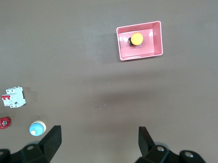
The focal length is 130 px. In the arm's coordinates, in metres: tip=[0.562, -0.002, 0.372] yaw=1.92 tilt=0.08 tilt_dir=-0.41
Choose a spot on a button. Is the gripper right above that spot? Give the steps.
Button: pixel (137, 38)
Going straight down, the gripper lands at: (111, 80)
Gap right in the image ≈ 0.089 m
Gap up in the image ≈ 0.151 m
Image right, in the arm's axes = (cos(yaw), sin(yaw)) = (cos(1.92), sin(1.92)) = (-0.342, 0.940)
Image up, in the arm's axes = (-sin(yaw), cos(yaw)) = (-0.940, -0.342)
Move = gap right × image right + gap up × image up = 0.089 × (-0.342, 0.940) + 0.151 × (-0.940, -0.342) = (-0.172, 0.032) m
Target = tip + move = (0.562, -0.002) + (-0.172, 0.032) = (0.390, 0.030) m
Distance to move = √((-0.172)² + 0.032²) = 0.175 m
Lined up (within 0.02 m)? 0.175 ≥ 0.02, so no
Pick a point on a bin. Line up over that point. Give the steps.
Bin: pixel (157, 40)
Going straight down, the gripper lands at: (111, 80)
Gap right in the image ≈ 0.165 m
Gap up in the image ≈ 0.150 m
Image right, in the arm's axes = (cos(yaw), sin(yaw)) = (cos(1.92), sin(1.92)) = (-0.342, 0.940)
Image up, in the arm's axes = (-sin(yaw), cos(yaw)) = (-0.940, -0.342)
Move = gap right × image right + gap up × image up = 0.165 × (-0.342, 0.940) + 0.150 × (-0.940, -0.342) = (-0.197, 0.104) m
Target = tip + move = (0.562, -0.002) + (-0.197, 0.104) = (0.365, 0.102) m
Distance to move = √((-0.197)² + 0.104²) = 0.223 m
Lined up already (within 0.02 m)? 0.223 ≥ 0.02, so no
